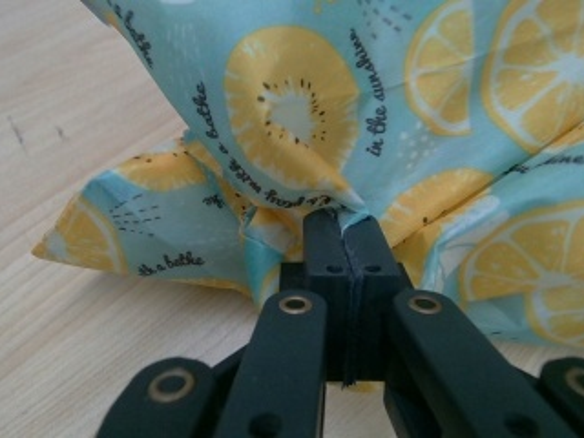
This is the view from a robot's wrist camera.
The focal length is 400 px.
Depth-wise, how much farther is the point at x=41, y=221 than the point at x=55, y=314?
0.028 m
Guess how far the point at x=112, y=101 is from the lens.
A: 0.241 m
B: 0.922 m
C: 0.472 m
A: 0.241 m
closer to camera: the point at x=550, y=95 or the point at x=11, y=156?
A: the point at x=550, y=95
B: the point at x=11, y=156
A: the point at x=550, y=95
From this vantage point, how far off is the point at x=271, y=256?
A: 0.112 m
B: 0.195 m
A: 0.112 m
